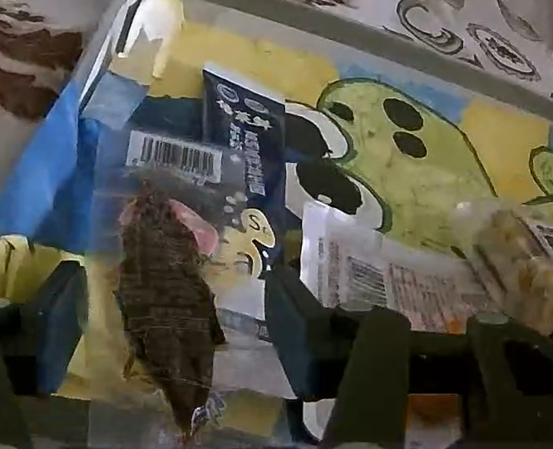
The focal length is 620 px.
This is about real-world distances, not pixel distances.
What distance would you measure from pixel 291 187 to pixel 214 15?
0.397 ft

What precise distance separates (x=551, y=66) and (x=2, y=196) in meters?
0.471

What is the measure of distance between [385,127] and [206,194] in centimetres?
14.8

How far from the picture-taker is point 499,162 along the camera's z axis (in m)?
0.353

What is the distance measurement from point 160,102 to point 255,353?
132mm

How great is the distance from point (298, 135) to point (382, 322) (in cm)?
20.8

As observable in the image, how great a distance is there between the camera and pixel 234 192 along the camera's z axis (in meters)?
0.226

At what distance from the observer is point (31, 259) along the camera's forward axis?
151 mm

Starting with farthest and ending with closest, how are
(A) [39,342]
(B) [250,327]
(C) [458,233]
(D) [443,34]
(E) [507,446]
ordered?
(D) [443,34], (C) [458,233], (B) [250,327], (A) [39,342], (E) [507,446]

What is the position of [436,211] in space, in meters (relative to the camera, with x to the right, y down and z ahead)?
(0.079, -0.005, 0.299)

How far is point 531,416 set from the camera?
72 millimetres

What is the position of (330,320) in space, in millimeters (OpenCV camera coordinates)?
(10, 17, 111)

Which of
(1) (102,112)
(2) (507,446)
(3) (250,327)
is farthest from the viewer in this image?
(1) (102,112)

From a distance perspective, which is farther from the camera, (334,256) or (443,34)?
(443,34)

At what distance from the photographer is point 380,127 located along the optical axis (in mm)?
331

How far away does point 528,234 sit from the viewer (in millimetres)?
244

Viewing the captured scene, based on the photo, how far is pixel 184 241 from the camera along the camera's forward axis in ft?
0.497

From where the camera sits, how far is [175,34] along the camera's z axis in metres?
0.307

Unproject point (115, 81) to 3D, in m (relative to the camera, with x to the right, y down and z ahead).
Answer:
(-0.066, -0.059, 0.247)

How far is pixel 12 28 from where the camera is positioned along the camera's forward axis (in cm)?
24.5

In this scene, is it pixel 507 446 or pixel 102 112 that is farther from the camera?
pixel 102 112

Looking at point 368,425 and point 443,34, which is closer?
point 368,425

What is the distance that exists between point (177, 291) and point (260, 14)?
0.762 ft
